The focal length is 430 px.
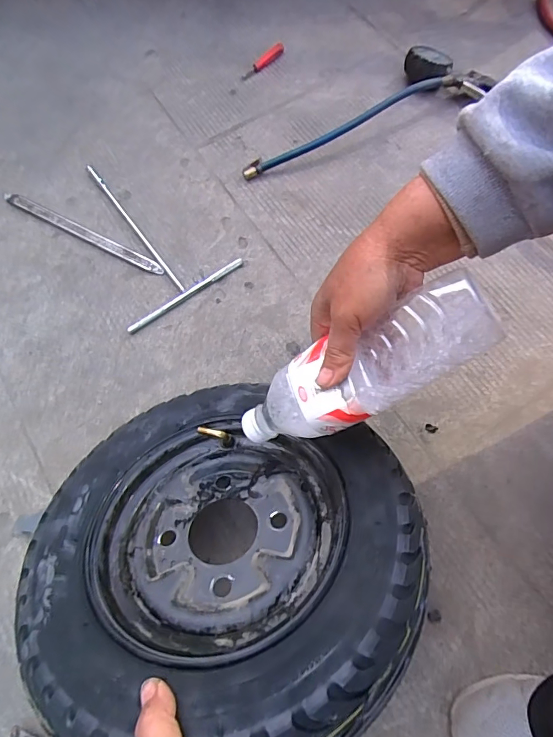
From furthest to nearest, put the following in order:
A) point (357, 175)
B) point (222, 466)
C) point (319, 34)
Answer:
point (319, 34) > point (357, 175) > point (222, 466)

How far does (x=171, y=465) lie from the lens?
42.8 cm

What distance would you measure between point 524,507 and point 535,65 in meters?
0.42

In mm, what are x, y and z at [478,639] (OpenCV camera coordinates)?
(206, 276, 436)

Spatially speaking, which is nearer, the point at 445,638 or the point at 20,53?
the point at 445,638

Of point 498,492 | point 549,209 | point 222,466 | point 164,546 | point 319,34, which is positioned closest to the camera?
point 549,209

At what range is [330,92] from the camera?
2.329 ft

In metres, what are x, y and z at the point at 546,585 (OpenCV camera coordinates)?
(0.282, 0.228, 0.449)

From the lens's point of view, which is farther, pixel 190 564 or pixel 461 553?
pixel 461 553

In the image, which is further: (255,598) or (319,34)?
(319,34)

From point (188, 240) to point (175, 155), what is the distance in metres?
0.16

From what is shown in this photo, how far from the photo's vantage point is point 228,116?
694 millimetres

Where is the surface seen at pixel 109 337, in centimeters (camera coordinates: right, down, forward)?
(-22.2, -4.2, 56.9)

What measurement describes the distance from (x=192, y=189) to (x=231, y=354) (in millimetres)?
275

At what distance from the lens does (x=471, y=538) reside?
0.47 metres

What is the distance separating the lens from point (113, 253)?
0.61 meters

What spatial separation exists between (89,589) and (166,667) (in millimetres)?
90

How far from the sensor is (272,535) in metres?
0.36

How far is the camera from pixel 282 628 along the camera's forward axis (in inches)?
11.37

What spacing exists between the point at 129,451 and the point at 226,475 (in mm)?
98

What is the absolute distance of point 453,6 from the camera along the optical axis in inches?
31.05

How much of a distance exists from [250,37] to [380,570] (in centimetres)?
85.6

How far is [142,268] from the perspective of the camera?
59.8 cm
